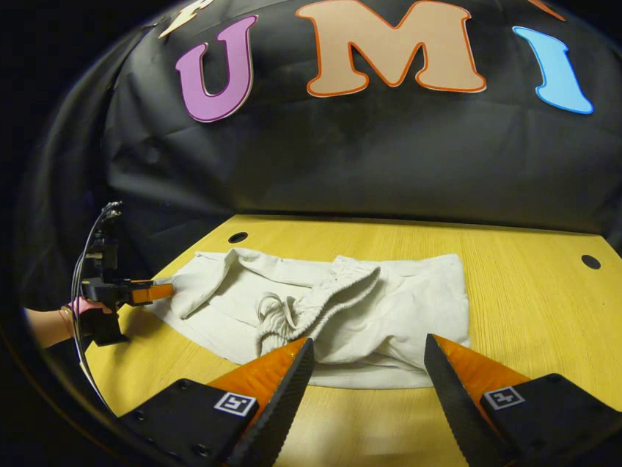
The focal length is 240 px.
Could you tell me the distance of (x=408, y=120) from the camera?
1.235 ft

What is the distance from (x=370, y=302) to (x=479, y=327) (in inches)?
6.35

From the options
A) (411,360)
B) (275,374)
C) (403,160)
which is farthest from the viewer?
(403,160)

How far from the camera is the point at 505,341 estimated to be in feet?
0.635

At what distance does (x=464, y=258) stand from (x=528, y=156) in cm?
28.2

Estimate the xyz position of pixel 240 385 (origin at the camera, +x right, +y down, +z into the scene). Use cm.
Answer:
(-4.0, 8.0, 8.8)

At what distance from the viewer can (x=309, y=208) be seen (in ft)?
2.002

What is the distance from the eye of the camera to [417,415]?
15.6 cm

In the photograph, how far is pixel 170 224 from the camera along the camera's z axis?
690mm

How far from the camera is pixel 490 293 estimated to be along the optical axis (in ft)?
0.910

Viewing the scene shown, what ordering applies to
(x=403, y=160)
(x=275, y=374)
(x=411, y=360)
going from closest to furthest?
1. (x=275, y=374)
2. (x=411, y=360)
3. (x=403, y=160)

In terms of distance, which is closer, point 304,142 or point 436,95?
point 436,95

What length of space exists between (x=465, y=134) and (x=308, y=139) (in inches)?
12.78

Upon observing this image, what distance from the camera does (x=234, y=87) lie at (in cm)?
41.8

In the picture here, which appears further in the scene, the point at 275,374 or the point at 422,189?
the point at 422,189

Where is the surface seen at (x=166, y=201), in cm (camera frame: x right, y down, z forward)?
(-47.6, -11.8, 65.6)

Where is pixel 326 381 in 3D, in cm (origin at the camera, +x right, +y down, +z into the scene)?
(0.6, 19.1, 22.2)

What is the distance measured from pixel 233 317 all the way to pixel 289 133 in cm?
42.7

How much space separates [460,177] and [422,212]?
0.428 ft

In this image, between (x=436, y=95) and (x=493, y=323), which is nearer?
(x=493, y=323)

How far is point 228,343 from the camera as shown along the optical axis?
11.86 inches

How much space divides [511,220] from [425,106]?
349mm

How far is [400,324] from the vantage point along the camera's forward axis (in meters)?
0.207
